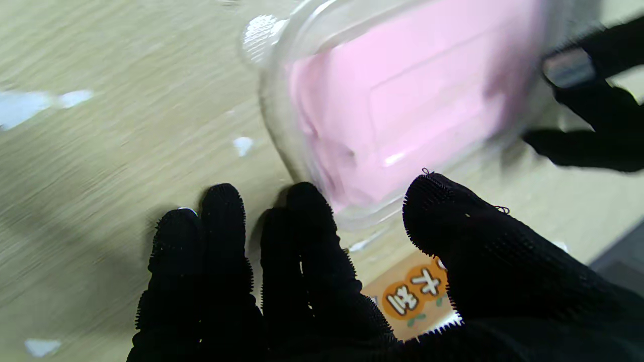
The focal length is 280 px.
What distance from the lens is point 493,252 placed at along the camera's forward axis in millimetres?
61

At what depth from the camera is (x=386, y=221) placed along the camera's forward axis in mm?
183

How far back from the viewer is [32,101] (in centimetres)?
8.6

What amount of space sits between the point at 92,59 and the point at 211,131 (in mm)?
43

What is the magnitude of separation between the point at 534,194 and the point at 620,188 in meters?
0.203

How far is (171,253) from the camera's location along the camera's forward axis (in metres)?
0.098

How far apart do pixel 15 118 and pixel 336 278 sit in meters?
0.120

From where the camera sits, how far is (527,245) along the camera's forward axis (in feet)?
0.192

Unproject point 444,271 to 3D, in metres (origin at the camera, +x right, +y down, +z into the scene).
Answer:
(0.094, 0.063, 0.195)

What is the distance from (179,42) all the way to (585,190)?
1.343 ft

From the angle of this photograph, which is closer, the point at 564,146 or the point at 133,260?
the point at 133,260

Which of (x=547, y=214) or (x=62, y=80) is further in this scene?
(x=547, y=214)

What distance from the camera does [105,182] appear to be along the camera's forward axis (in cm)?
10.5

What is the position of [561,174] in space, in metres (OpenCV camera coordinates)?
(0.237, -0.007, 0.258)

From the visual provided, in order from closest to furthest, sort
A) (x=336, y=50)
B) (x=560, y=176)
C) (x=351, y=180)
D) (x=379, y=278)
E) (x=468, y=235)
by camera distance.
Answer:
(x=468, y=235)
(x=336, y=50)
(x=351, y=180)
(x=379, y=278)
(x=560, y=176)

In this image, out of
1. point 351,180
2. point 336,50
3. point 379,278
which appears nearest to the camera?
point 336,50

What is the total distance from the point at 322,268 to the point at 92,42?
0.108 metres

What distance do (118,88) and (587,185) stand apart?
1.379ft

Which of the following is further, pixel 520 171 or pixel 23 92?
pixel 520 171

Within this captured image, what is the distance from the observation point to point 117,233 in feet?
0.383

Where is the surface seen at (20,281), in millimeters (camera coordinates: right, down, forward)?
(-120, 41, 110)

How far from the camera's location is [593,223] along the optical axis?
1.181 feet

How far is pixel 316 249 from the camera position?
11.3 centimetres
